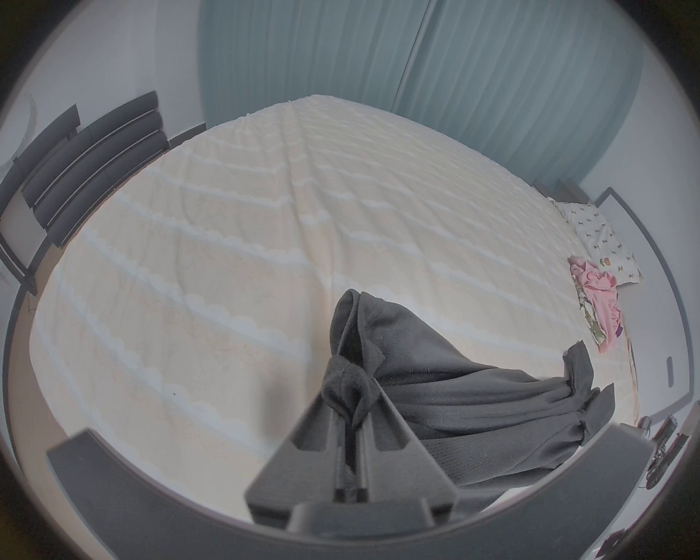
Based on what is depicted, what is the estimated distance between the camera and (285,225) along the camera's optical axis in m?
0.212

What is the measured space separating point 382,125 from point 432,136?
0.272 meters

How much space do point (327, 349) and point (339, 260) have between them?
0.093 metres

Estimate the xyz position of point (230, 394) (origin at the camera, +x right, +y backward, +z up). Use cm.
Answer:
(-8.9, -11.6, -8.6)

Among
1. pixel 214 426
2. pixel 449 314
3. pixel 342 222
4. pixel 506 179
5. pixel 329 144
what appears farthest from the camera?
pixel 506 179

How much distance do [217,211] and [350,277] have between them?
0.637 ft

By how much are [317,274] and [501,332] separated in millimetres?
239

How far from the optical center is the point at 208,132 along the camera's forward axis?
11.86 inches

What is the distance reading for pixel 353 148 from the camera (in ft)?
1.232

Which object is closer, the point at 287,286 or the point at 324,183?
the point at 287,286

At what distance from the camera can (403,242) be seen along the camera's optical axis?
0.234m

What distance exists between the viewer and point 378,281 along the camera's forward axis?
0.649 feet

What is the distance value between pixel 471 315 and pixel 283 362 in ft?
0.687

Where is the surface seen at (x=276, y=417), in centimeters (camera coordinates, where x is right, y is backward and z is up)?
(-5.3, -11.5, -10.1)

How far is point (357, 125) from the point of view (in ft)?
1.648

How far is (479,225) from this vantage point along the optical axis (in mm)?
319

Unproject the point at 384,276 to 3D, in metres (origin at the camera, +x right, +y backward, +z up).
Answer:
(0.038, -0.202, 0.004)

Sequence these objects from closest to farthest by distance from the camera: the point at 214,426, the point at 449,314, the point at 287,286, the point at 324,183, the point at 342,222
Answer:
the point at 214,426 < the point at 287,286 < the point at 449,314 < the point at 342,222 < the point at 324,183

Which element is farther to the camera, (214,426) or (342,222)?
(342,222)

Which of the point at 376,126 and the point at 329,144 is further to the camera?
the point at 376,126

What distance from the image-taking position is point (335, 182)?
27.8 centimetres

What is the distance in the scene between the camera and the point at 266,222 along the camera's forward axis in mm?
213

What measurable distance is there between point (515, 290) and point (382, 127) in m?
0.646
